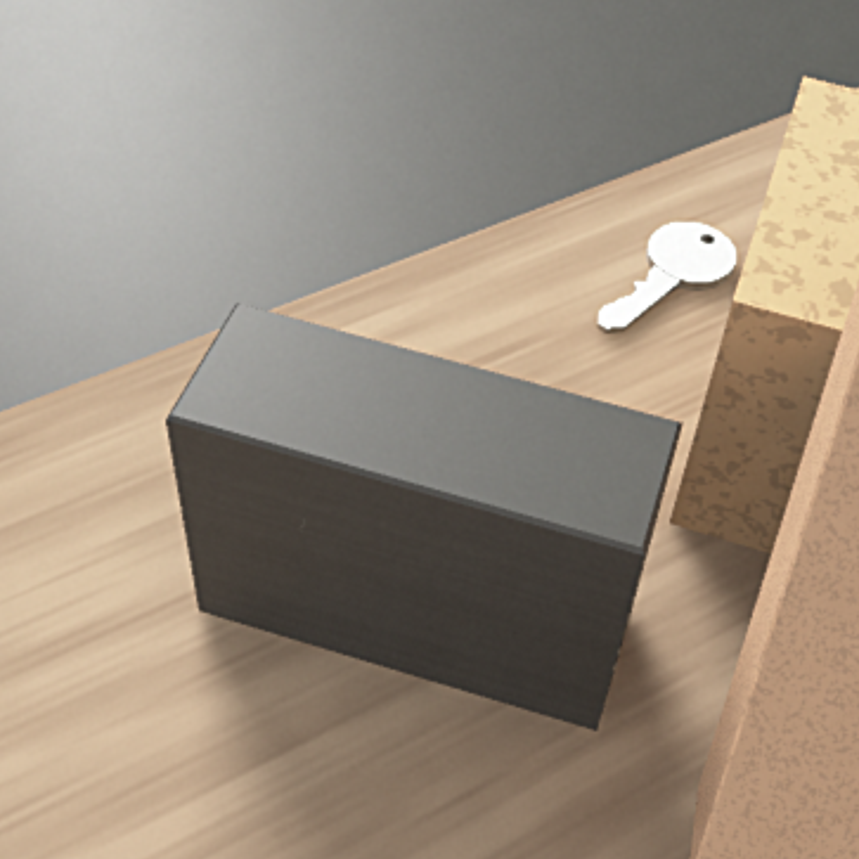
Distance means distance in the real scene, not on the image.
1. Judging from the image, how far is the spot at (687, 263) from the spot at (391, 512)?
14.5 centimetres
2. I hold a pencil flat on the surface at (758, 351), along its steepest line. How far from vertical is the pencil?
0 deg
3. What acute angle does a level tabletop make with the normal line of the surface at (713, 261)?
89 deg
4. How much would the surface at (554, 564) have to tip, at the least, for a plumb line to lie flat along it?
0 deg
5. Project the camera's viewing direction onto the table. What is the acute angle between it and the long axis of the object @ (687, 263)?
32 deg
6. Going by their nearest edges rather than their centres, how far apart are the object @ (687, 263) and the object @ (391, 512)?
7.5 centimetres
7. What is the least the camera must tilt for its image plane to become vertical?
49 deg
